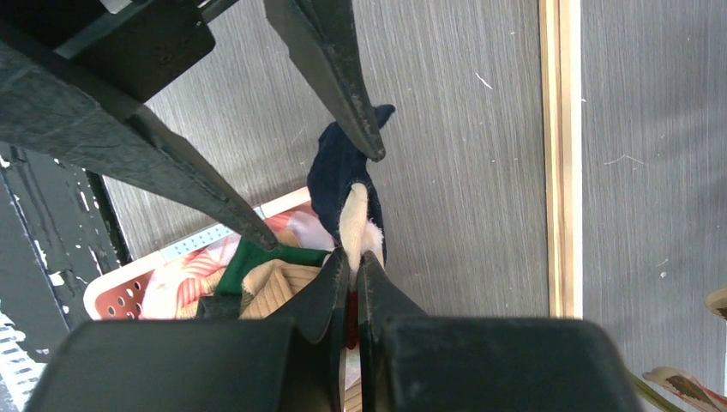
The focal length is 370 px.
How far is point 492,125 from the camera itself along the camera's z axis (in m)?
0.390

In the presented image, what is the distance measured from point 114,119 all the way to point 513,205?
0.399 metres

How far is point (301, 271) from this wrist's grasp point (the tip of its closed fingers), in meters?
0.133

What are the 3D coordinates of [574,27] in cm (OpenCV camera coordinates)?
(20.1, -17.1, 34.1)

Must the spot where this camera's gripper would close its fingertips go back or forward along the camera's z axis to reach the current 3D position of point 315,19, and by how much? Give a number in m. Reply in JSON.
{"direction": "back", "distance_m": 0.041}

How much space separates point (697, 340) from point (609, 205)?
0.265m

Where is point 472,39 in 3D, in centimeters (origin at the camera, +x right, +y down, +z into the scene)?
(11.3, -17.1, 36.8)

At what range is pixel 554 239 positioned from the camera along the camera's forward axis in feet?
1.360

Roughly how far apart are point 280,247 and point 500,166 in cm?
25.4

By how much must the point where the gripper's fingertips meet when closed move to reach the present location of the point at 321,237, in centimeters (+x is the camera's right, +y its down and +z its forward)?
(-3.0, 0.5, 17.8)

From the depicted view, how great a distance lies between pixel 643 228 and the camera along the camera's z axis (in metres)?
0.457

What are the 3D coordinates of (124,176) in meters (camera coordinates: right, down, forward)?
(-0.066, -0.010, 0.103)

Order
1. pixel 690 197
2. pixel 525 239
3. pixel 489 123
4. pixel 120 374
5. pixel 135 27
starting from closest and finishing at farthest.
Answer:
pixel 120 374 < pixel 135 27 < pixel 489 123 < pixel 525 239 < pixel 690 197

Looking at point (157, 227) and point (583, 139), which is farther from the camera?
point (583, 139)

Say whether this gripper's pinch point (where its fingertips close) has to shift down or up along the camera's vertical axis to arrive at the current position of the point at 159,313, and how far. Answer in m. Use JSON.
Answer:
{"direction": "down", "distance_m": 0.062}

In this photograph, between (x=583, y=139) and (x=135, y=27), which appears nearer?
(x=135, y=27)

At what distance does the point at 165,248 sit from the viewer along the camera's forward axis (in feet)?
0.877

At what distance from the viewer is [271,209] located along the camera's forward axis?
278mm

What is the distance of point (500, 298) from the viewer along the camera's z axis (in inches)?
17.11

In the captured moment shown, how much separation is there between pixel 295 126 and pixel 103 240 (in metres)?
0.204

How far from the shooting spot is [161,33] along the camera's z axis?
4.66 inches

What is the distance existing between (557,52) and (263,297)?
1.186 feet

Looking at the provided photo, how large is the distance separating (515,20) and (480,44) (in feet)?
0.147

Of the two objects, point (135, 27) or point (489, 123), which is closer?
point (135, 27)

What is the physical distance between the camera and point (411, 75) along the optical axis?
363mm

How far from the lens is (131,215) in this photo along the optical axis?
0.336 meters

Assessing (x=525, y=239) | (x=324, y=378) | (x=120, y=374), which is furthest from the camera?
(x=525, y=239)
